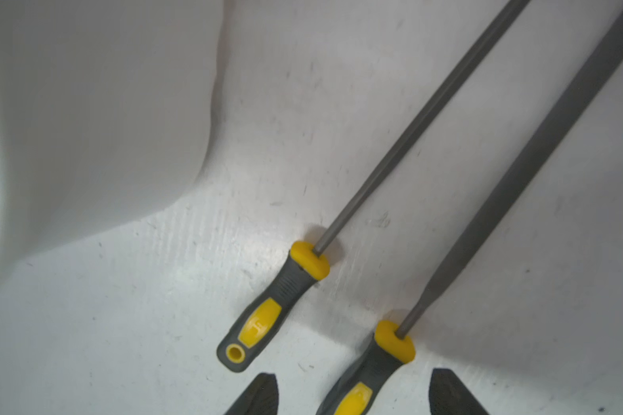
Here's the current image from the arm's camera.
what's the forward distance to the handle at (305, 269) from the fingertips along the gripper's axis
Report lengths in centimetres. Leave out the unit. -> 1.8
In the image from the wrist camera, what shift lines the gripper up on the handle at (305, 269), in centimetres? Leave out the unit. Count right and up as positive. -> (-1.3, +3.2)
